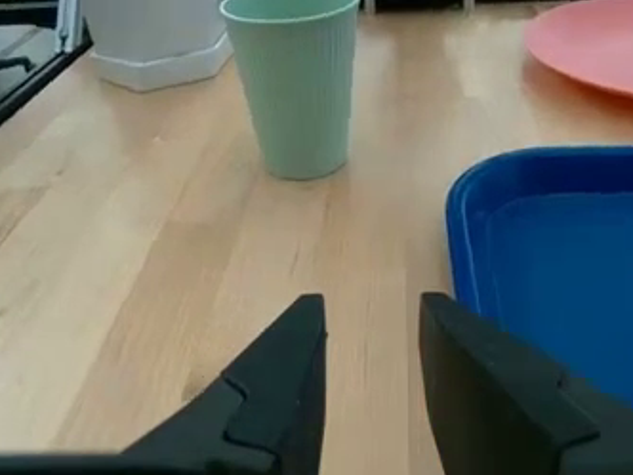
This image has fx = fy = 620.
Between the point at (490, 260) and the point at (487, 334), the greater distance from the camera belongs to the point at (490, 260).
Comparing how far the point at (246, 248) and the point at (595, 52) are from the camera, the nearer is the point at (246, 248).
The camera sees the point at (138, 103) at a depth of 0.513 meters.
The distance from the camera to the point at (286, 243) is 0.341 meters.
